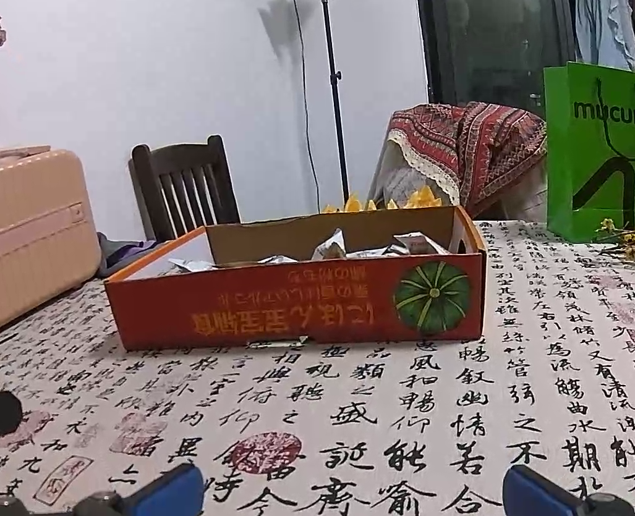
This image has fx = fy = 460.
(1) Between pixel (159, 215) and pixel (290, 43), what's closest to the camera? Tell me briefly.
Solution: Going with pixel (159, 215).
(2) Is pixel (355, 204) farther from the camera than pixel (216, 163), or is it the other way around? Answer in a sentence.
Solution: Pixel (216, 163) is further away.
(3) Distance from camera to pixel (505, 29): does it exceed 100 cm? (Y/N)
Solution: Y
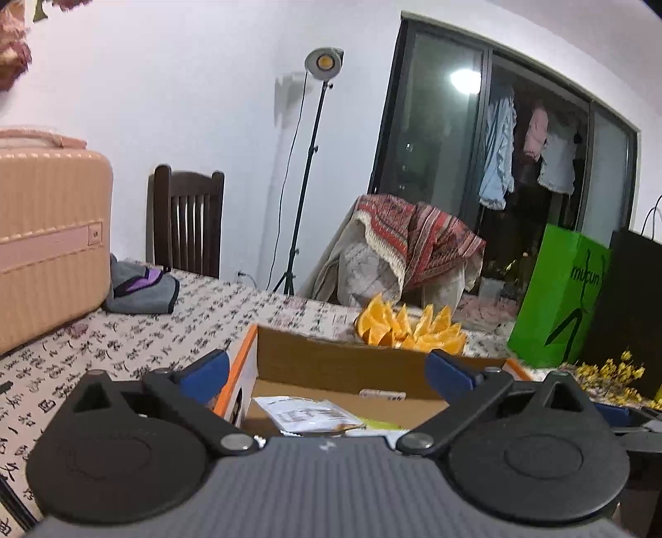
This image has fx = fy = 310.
(4) Between pixel (77, 295) and pixel (178, 436), what's closest to the camera? Tell me briefly.
Solution: Going with pixel (178, 436).
(5) Is pixel (315, 364) farther from the camera than pixel (399, 157), or is it the other way around? Answer in a sentence.
Solution: Pixel (399, 157) is further away.
(6) Distance from camera to pixel (503, 251): does it exceed 500 cm? (Y/N)
Solution: N
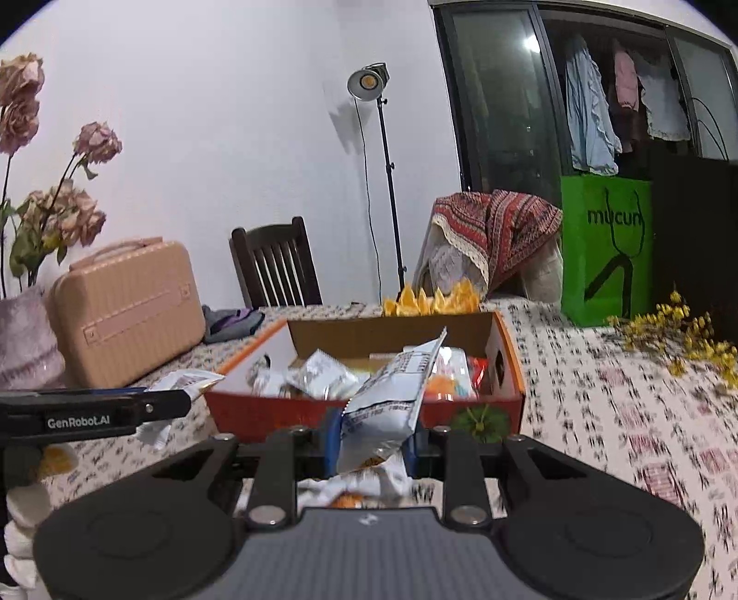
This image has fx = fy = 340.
(7) Between pixel (208, 275) and pixel (456, 107), what's closest to the camera? Tell me briefly.
Solution: Going with pixel (208, 275).
(8) Is pixel (180, 327) farther from the camera than pixel (294, 51), or is it the other way around? Answer in a sentence.
Solution: Pixel (294, 51) is further away.
(9) Distance from camera to pixel (320, 218): does it exceed 300 cm? (Y/N)
Solution: N
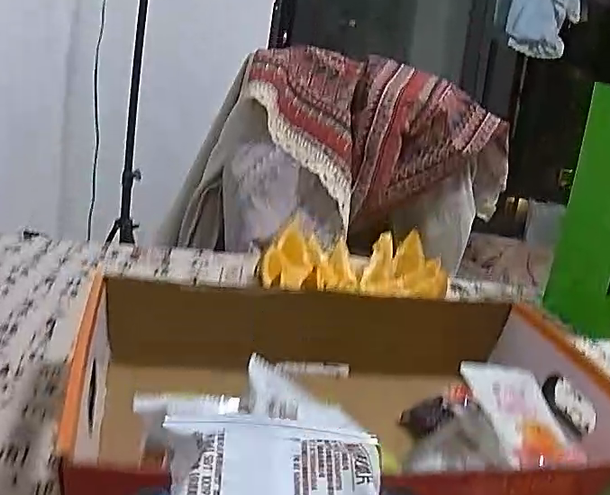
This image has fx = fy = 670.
(10) Between pixel (37, 3) and pixel (561, 292), what's closest to the camera? Tell me briefly.
Solution: Going with pixel (561, 292).
(11) Is pixel (501, 7) farther from the camera than pixel (343, 203), or is it the other way around? Answer in a sentence.
Solution: Pixel (501, 7) is further away.
(12) Distance from camera to pixel (441, 227): does it exceed 200 cm? (Y/N)
Solution: N
